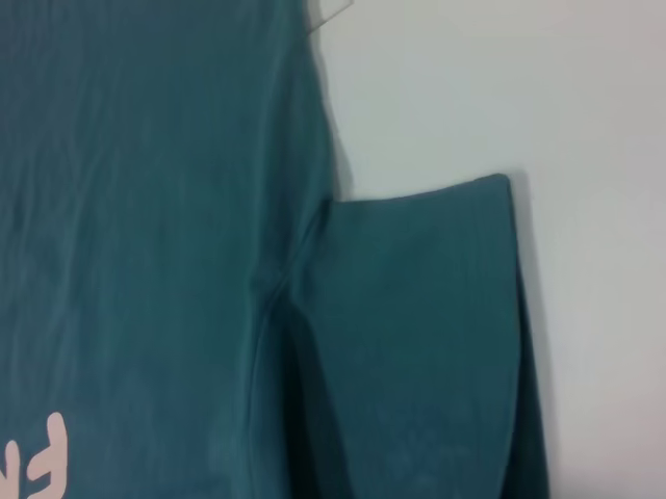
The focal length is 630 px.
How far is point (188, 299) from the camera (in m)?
0.301
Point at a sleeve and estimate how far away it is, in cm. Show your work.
Pixel: (412, 402)
Endpoints: (291, 363), (529, 335)
Span in pixels = √((529 - 291)² + (363 - 335)²) = 240 px
Real span ≈ 9.2 cm
Distance from the camera = focal length · real span / span in pixels = 630 · 9.2 / 240 = 24.1 cm
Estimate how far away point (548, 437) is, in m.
0.194
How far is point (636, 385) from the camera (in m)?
0.186
